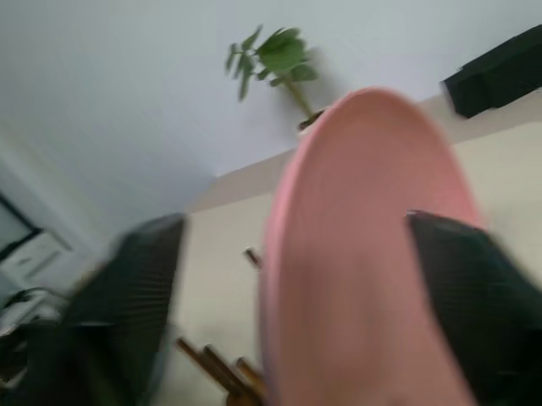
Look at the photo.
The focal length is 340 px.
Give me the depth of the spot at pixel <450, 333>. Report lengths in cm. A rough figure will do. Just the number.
8
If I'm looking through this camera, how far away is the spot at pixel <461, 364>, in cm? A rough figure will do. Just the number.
8
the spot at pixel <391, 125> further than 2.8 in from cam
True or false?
true
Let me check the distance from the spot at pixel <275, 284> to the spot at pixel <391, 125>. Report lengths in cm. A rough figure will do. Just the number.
12
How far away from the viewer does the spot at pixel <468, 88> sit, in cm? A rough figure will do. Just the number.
48
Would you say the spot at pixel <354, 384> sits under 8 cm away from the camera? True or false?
false
